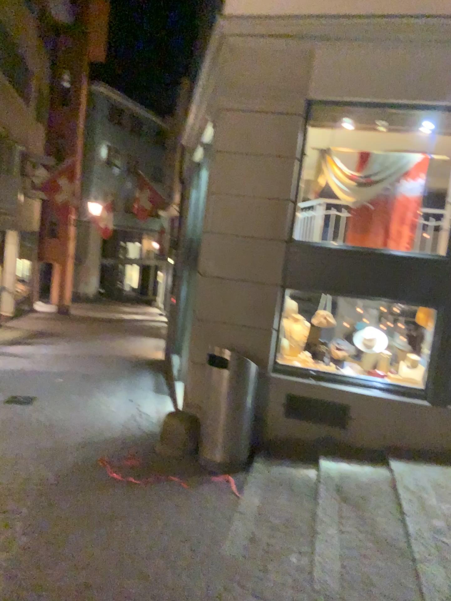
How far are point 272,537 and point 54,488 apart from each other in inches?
73.8

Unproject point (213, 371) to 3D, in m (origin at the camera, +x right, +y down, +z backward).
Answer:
(-0.11, 0.75, -4.87)

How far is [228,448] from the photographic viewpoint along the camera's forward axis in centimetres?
473

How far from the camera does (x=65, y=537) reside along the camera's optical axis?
132 inches

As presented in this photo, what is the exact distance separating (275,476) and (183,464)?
0.87 meters

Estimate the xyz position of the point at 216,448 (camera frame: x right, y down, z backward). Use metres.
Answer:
(-0.08, 1.47, -4.74)

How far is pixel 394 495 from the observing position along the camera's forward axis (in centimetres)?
411

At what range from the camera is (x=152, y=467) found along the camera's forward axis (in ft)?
15.2

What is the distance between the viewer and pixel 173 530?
11.5 ft

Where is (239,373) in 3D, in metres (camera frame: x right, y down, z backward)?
(0.14, 0.76, -4.76)

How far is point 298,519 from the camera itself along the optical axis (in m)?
3.71

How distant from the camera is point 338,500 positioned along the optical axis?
4.03m

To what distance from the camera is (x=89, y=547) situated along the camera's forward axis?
3236mm

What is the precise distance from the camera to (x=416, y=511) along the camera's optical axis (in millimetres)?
3771
